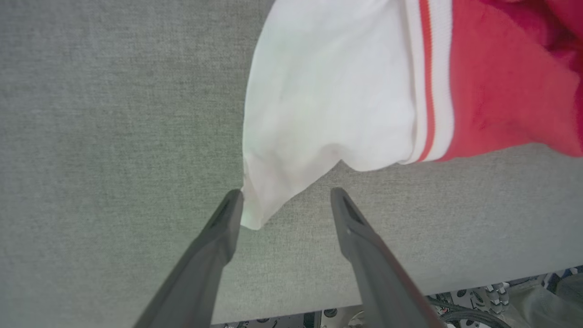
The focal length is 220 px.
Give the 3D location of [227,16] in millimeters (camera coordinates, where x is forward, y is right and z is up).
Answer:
(102, -29, 65)

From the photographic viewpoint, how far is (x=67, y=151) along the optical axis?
111 mm

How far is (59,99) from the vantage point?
0.343ft

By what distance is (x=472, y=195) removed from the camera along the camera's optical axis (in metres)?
0.143

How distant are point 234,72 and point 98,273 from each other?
5.91 inches

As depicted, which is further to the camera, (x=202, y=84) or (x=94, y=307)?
(x=94, y=307)

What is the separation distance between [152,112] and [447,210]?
0.614ft

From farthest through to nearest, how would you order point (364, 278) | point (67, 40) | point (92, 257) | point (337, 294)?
point (337, 294), point (92, 257), point (67, 40), point (364, 278)

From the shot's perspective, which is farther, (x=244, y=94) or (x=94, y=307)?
(x=94, y=307)

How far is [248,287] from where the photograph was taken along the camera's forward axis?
15.3 cm

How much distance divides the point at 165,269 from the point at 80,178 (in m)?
0.072

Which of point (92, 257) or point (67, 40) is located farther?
point (92, 257)

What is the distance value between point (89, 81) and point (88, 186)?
0.055 meters

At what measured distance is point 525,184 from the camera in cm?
14.4

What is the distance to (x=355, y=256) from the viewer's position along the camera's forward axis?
72 mm

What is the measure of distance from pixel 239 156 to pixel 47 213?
0.378 feet

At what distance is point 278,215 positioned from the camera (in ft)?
0.438

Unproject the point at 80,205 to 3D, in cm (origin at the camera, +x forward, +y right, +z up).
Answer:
(11.9, -11.6, -2.7)

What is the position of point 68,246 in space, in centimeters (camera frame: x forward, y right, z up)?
(12.6, -13.2, -5.3)

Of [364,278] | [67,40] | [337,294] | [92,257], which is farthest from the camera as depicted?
[337,294]

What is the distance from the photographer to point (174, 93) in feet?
0.352

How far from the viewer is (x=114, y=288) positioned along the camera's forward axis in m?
0.140

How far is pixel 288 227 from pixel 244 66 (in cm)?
9.5
